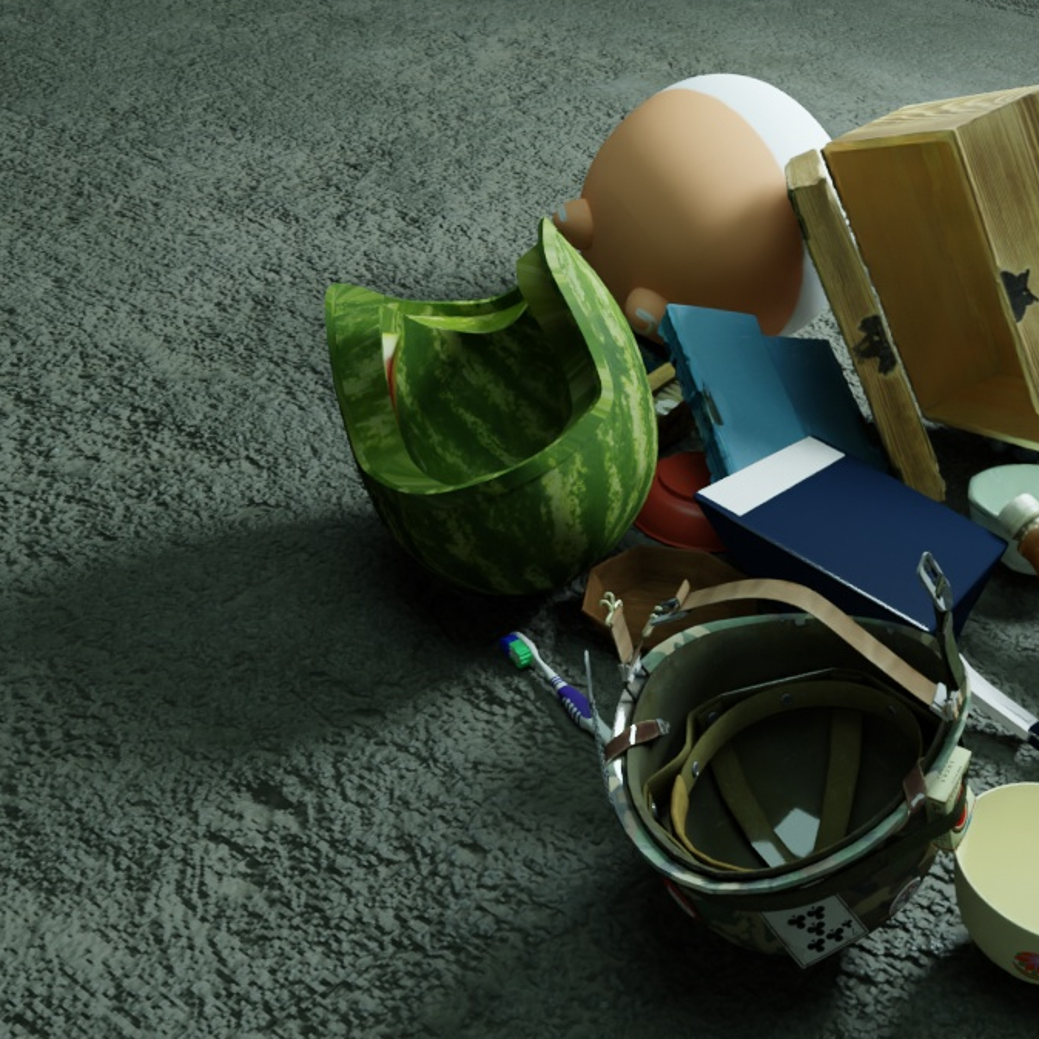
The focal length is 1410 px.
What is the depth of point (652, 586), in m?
1.006
